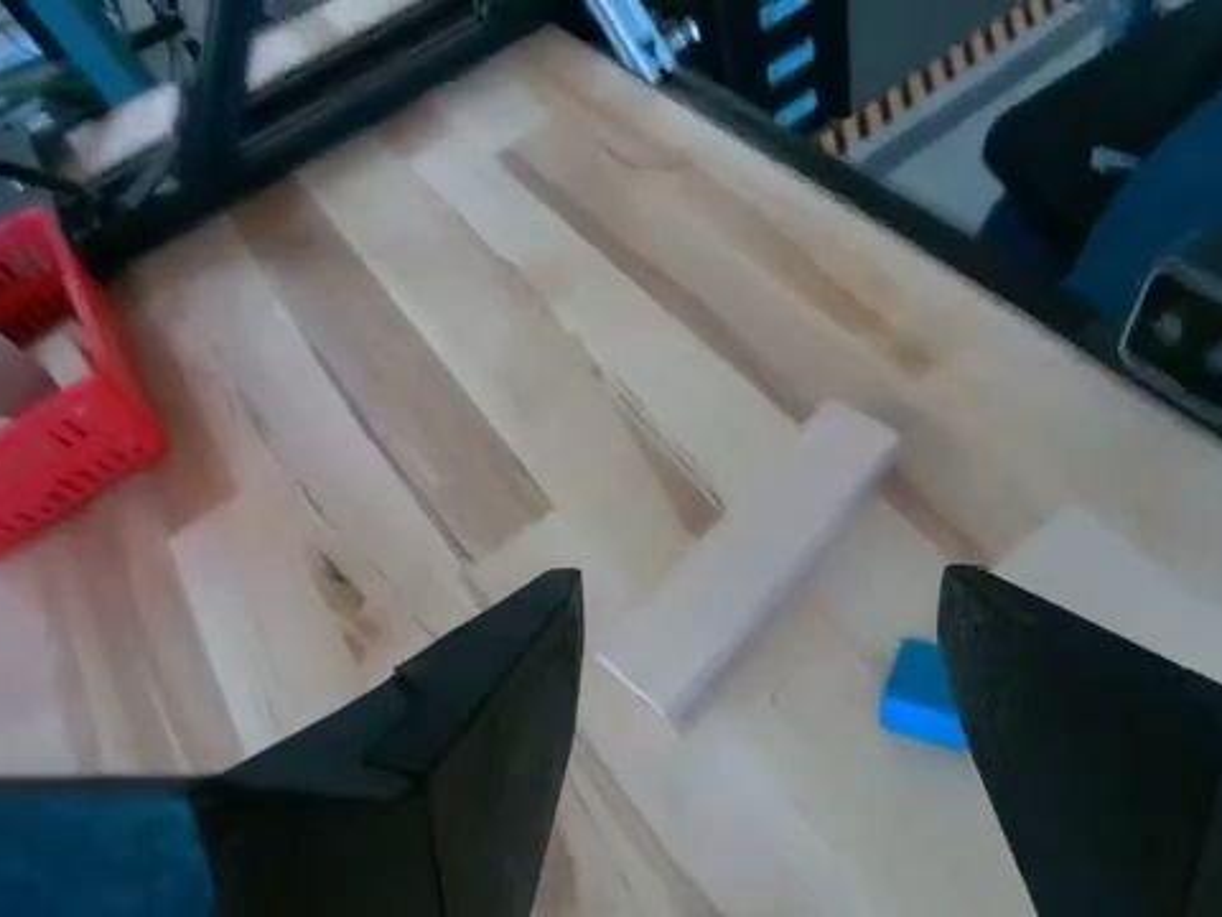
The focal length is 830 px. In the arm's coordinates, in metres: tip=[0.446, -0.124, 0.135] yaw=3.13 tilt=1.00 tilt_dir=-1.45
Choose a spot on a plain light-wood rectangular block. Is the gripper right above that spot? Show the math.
Plain light-wood rectangular block: at (683, 635)
Spot straight below the gripper: (847, 848)
Error right in the image ≈ -0.044 m
Error up in the image ≈ 0.060 m
Image right, in the arm's axes = (cos(yaw), sin(yaw)) = (cos(3.13), sin(3.13)) = (-1.000, 0.012)
Image up, in the arm's axes = (-sin(yaw), cos(yaw)) = (-0.012, -1.000)
Move = error right × image right + error up × image up = -0.044 × (-1.000, 0.012) + 0.060 × (-0.012, -1.000) = (0.043, -0.061) m
New position = tip + move = (0.446, -0.124) + (0.043, -0.061) = (0.489, -0.185) m
Distance to move = √(0.043² + (-0.061)²) = 0.075 m
Lined up (within 0.02 m)? 0.075 ≥ 0.02, so no
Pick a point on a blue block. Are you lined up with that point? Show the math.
Blue block: at (915, 701)
Spot straight below the gripper: (847, 848)
Error right in the image ≈ 0.024 m
Error up in the image ≈ 0.034 m
Image right, in the arm's axes = (cos(yaw), sin(yaw)) = (cos(3.13), sin(3.13)) = (-1.000, 0.012)
Image up, in the arm's axes = (-sin(yaw), cos(yaw)) = (-0.012, -1.000)
Move = error right × image right + error up × image up = 0.024 × (-1.000, 0.012) + 0.034 × (-0.012, -1.000) = (-0.024, -0.034) m
New position = tip + move = (0.446, -0.124) + (-0.024, -0.034) = (0.422, -0.158) m
Distance to move = √((-0.024)² + (-0.034)²) = 0.042 m
Lined up (within 0.02 m)? 0.042 ≥ 0.02, so no
